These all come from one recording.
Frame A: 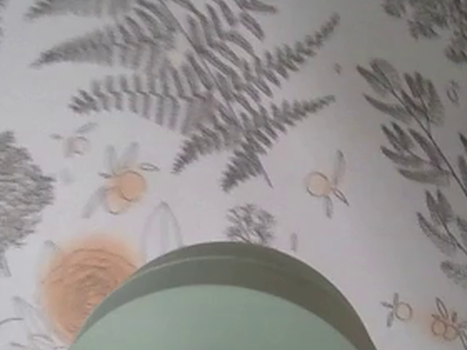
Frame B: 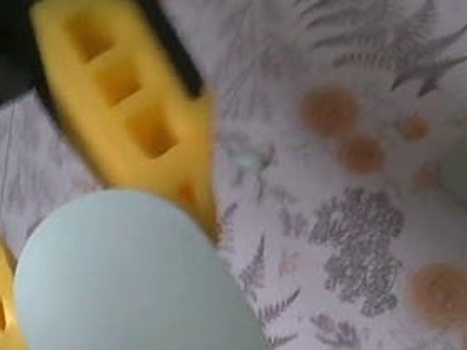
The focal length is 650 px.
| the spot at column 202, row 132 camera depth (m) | 0.142 |
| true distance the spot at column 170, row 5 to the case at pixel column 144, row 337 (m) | 0.439 |
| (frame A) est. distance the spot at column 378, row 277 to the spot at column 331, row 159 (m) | 0.044 |
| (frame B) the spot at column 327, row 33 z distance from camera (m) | 0.488 |
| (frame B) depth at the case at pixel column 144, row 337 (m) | 0.114 |
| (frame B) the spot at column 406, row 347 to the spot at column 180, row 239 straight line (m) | 0.288 |
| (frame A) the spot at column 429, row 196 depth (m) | 0.223 |
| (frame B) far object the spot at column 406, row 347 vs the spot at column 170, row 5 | spot at column 170, row 5 |
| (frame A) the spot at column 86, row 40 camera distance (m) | 0.245 |
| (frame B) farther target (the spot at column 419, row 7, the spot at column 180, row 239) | spot at column 419, row 7 |
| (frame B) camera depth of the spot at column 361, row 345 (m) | 0.376 |
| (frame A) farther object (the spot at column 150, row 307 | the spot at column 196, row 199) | spot at column 196, row 199 |
